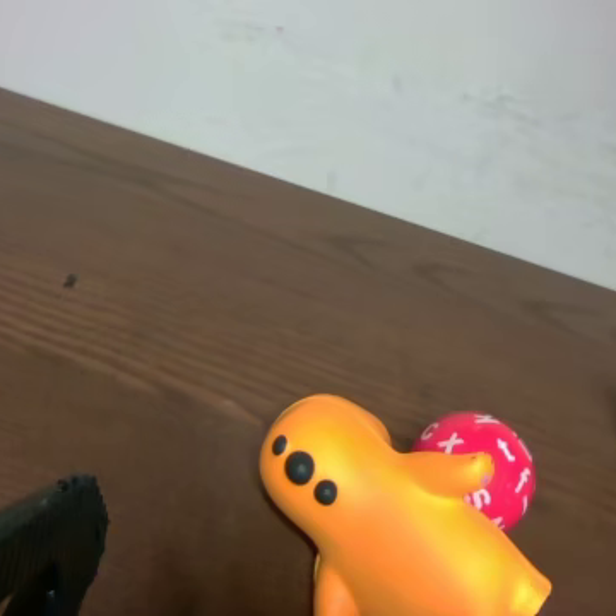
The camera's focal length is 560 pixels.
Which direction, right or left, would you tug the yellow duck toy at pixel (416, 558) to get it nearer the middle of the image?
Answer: left
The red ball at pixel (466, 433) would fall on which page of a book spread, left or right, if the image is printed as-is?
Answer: right
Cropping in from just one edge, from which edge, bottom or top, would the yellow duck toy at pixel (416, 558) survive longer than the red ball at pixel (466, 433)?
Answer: top
